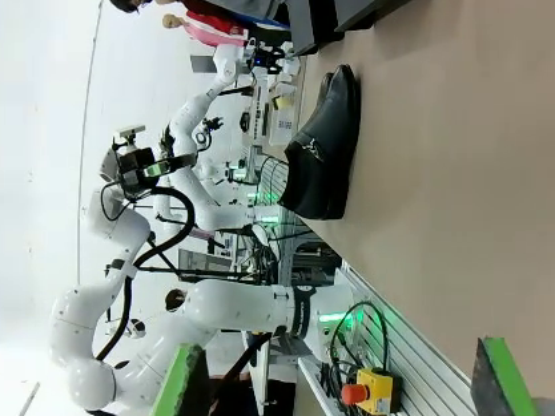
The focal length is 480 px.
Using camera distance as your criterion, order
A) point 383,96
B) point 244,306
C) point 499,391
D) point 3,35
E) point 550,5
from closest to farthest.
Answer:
point 499,391
point 550,5
point 383,96
point 244,306
point 3,35

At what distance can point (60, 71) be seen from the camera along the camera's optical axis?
489.0cm

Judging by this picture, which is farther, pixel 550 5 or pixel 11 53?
pixel 11 53

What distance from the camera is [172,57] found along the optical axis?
5.16 metres

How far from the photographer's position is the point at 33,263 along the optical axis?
494.1 centimetres

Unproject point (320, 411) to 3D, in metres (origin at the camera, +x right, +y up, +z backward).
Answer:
(0.100, -0.511, -1.136)

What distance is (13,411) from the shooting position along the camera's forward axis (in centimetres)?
322.5

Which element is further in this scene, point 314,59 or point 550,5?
point 314,59

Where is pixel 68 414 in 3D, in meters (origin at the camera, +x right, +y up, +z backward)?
(-1.682, -1.598, -3.331)

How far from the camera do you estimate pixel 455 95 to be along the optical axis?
0.47 meters

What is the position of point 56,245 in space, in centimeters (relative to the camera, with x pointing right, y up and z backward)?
(-247.7, -40.0, -500.9)

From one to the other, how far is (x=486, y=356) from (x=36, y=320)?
5579 millimetres

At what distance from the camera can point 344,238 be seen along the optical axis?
0.81 m

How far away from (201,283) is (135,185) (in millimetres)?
260

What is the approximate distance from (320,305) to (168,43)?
474.5 cm

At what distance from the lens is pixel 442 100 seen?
504 millimetres

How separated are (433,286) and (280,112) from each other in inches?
72.01

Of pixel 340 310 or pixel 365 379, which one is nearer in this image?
pixel 365 379

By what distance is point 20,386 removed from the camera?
140.87 inches

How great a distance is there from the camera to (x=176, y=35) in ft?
16.89

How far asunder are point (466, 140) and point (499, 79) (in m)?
0.07

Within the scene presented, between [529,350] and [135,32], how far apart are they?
17.953 feet

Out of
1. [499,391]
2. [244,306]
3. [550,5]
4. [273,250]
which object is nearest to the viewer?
[499,391]
